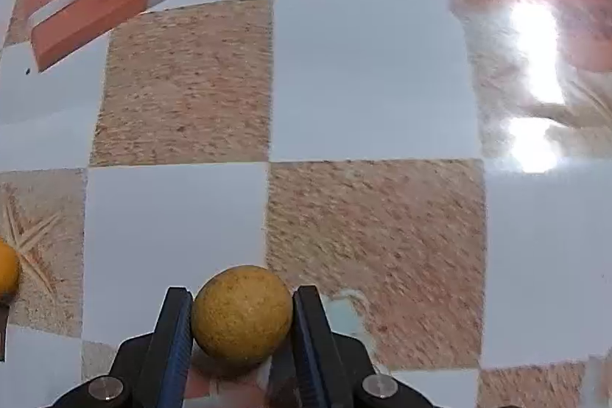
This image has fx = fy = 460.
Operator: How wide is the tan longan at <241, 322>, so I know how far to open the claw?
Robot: 2.7 cm
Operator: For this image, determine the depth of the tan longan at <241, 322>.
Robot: 10.5 cm
